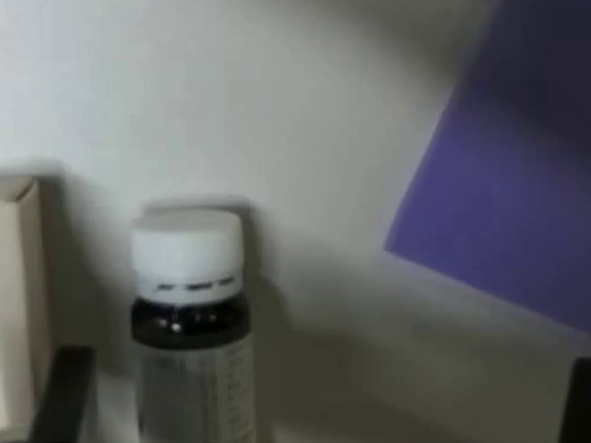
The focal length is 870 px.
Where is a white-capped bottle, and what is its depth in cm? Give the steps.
Position in the image: (191, 319)
Opposite edges: (137, 389), (251, 382)
Apparent span = √((251 − 137)² + (389 − 382)²) = 114 px
True span ≈ 2.2 cm
Distance = focal length × true span ÷ apparent span = 870 × 2.2 ÷ 114 = 16.8 cm
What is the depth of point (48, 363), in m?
0.177
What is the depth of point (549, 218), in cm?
17.8
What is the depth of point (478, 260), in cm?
18.0
